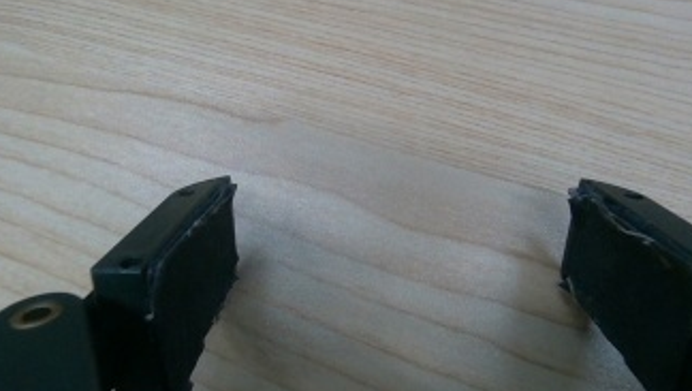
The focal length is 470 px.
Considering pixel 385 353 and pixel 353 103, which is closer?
pixel 385 353

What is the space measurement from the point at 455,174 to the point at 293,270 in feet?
0.151

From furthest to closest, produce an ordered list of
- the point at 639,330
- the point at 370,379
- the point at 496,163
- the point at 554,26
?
the point at 554,26 → the point at 496,163 → the point at 370,379 → the point at 639,330

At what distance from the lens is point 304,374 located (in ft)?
0.317

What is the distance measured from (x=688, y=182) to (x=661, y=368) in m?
0.069

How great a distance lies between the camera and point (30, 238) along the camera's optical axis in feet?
0.360

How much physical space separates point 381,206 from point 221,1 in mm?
86

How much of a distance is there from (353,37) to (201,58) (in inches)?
1.76

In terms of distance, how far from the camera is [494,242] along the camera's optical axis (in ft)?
0.357

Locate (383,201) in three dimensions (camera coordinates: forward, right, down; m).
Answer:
(0.114, 0.009, 0.002)

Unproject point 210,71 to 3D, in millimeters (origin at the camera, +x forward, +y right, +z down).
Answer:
(132, -39, -35)

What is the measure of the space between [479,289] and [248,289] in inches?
2.04

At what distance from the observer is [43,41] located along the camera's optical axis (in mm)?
139

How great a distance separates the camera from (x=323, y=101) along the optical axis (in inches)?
4.98

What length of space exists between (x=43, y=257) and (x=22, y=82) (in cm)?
5.7

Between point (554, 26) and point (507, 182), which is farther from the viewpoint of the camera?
point (554, 26)

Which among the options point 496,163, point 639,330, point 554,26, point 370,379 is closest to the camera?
point 639,330

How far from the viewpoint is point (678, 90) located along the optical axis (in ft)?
0.412

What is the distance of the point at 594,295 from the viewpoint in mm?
80

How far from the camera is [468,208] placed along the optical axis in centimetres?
11.2

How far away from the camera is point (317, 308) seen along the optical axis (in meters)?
0.103

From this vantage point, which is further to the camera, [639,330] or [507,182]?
[507,182]

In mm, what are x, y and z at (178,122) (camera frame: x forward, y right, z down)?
(124, -45, -19)
